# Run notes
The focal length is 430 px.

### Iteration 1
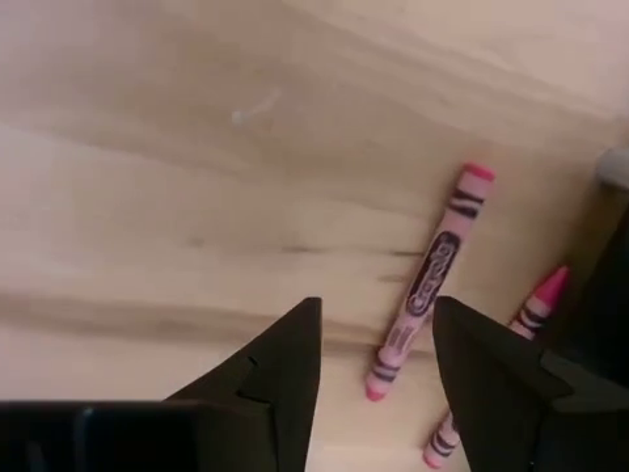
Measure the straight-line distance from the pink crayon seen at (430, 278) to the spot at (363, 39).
0.069 metres
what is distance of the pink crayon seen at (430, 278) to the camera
0.128 metres
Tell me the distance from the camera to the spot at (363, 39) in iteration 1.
0.102 metres

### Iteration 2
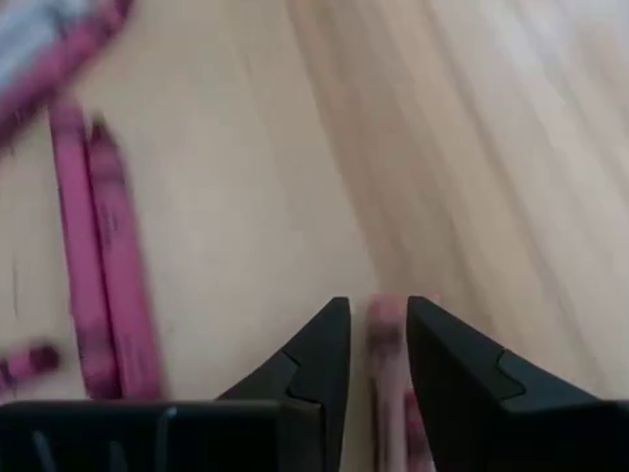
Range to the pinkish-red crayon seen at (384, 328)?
0.116 metres
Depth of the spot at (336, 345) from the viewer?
0.077 metres
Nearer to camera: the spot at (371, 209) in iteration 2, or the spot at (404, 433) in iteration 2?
the spot at (404, 433) in iteration 2
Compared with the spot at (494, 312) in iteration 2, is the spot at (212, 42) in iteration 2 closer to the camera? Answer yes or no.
no
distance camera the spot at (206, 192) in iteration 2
0.128 metres
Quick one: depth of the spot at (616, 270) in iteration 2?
0.126 metres
